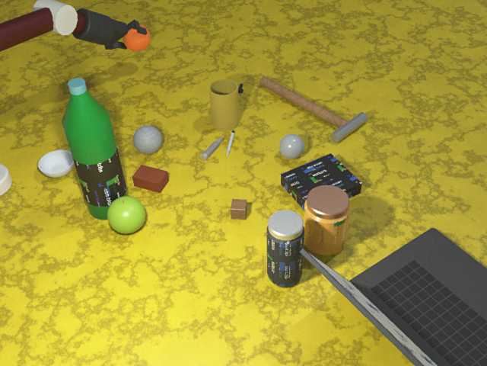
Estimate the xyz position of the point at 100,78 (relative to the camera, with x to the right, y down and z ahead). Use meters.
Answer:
(-0.390, -0.282, 1.638)

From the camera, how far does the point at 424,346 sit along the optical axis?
1.00 m

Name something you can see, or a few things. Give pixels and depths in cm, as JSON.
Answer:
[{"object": "jar", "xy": [284, 248], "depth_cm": 103.5}, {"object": "hammer", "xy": [317, 110], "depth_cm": 146.7}]

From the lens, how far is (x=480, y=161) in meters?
1.35

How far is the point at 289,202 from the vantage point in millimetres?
1275

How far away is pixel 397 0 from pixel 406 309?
3.867ft

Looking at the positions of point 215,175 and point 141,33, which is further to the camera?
point 141,33

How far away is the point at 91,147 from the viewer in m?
1.12

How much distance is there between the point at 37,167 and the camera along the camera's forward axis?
4.538 ft

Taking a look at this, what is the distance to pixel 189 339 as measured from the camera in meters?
1.04

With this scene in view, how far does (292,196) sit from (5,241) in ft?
1.96

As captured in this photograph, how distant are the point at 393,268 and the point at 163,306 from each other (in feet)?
1.41

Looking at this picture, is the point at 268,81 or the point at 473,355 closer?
the point at 473,355

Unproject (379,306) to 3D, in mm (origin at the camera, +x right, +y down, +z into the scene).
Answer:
(240, 217, 1066)

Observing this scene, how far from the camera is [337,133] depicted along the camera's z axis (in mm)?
1394

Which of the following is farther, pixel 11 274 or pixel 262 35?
pixel 262 35

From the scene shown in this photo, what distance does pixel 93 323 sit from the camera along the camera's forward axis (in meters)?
1.07

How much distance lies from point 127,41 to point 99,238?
59.2cm
